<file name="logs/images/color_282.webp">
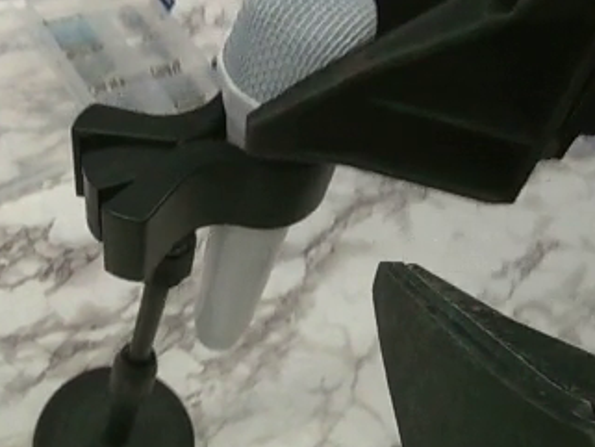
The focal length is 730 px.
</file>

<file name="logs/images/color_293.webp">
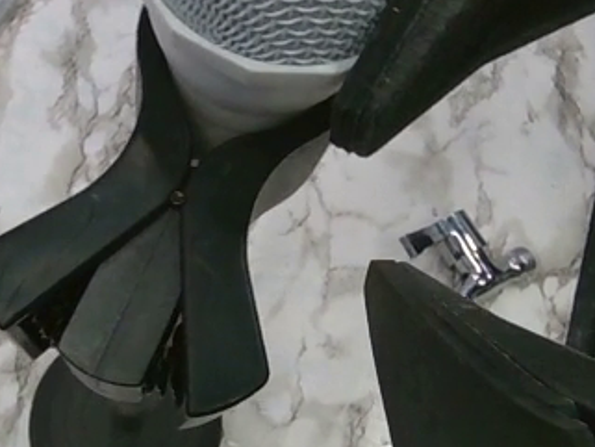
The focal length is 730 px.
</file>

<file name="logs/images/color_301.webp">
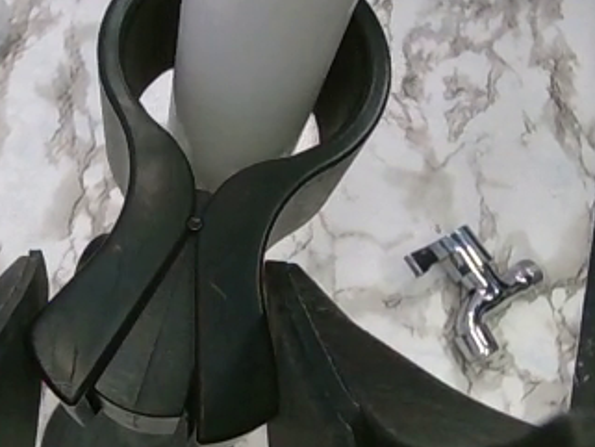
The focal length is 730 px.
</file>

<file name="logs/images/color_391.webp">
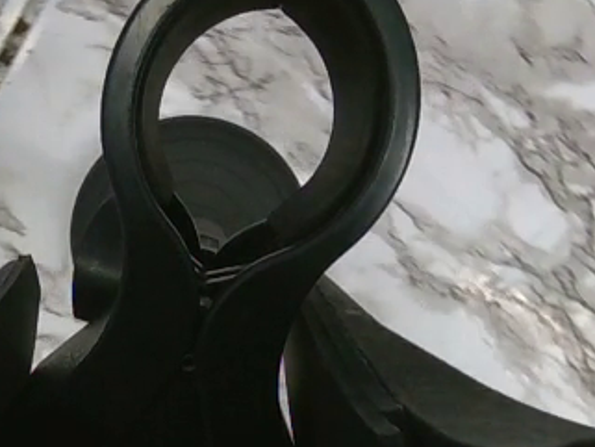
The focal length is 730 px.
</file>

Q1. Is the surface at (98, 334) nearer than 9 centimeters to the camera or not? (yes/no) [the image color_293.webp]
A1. No.

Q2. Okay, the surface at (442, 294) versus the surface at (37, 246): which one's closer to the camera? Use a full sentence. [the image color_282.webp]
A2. In the depth comparison of the surface at (442, 294) and the surface at (37, 246), the closer one is the surface at (442, 294).

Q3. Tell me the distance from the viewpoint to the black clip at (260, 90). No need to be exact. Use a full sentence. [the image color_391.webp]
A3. The picture puts the black clip at (260, 90) at a depth of 34 centimeters.

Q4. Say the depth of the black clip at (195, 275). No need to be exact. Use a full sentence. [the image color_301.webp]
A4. The estimated depth of the black clip at (195, 275) from the camera is 13 centimeters.

